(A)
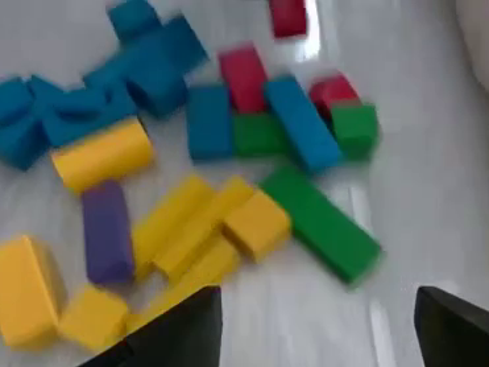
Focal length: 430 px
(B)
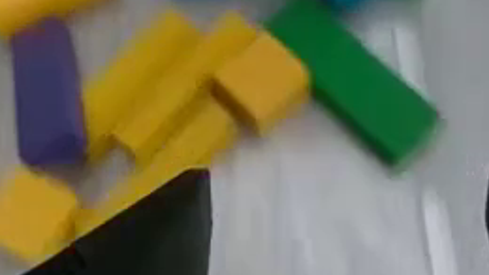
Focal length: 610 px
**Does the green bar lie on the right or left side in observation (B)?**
Right

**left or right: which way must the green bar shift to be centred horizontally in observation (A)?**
Left

